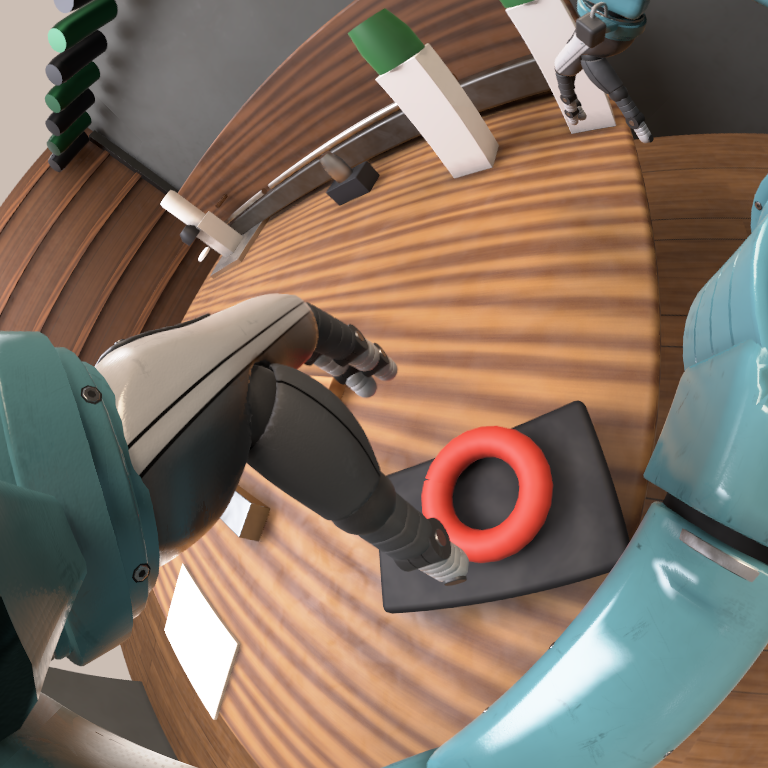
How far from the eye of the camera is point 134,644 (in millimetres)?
2407

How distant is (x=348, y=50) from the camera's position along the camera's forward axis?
0.68 meters

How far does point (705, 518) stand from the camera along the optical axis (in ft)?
0.26

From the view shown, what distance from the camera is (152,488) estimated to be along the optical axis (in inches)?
1.98

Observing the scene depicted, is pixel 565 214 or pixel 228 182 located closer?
pixel 565 214

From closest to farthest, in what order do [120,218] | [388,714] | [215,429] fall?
[215,429] < [388,714] < [120,218]

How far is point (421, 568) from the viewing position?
122 millimetres

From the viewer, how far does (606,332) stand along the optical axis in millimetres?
323

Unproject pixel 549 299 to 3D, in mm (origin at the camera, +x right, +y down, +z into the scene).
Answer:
(196, -100, 387)

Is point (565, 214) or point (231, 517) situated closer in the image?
point (565, 214)

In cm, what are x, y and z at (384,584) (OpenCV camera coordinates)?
(0.0, 18.4, 29.4)

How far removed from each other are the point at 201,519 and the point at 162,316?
290.1 cm

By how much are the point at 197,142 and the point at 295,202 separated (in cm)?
124.9

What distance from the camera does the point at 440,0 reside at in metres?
0.48

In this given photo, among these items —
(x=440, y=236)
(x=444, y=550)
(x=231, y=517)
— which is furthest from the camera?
(x=440, y=236)

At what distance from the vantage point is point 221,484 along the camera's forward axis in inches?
2.61

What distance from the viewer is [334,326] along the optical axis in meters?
0.15

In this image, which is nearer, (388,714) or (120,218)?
(388,714)

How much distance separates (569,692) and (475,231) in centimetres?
57.2

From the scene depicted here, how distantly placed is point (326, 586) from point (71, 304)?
8.891 ft

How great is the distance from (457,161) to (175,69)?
74.20 inches

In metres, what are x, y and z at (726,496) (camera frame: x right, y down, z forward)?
(0.095, 0.031, 0.063)
